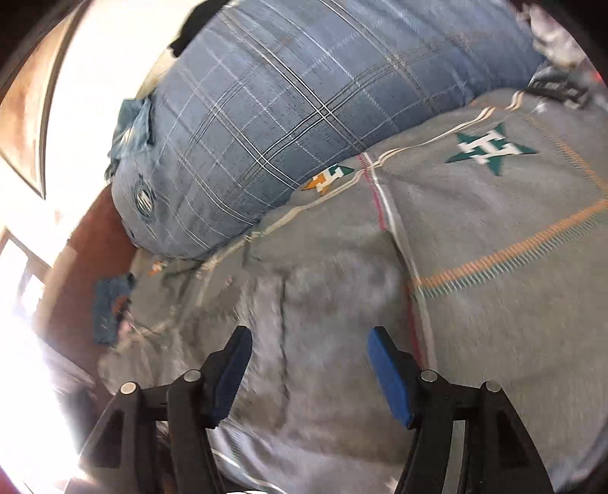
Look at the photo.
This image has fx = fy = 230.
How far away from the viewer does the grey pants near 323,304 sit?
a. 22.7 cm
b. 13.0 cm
a
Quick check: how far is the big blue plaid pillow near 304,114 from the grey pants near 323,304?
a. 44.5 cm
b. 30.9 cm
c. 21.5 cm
b
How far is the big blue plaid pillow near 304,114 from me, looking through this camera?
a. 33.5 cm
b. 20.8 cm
a
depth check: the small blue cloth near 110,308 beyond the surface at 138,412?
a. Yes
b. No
a
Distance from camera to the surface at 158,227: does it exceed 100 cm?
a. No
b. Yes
a
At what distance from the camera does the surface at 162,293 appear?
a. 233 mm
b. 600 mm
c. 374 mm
b
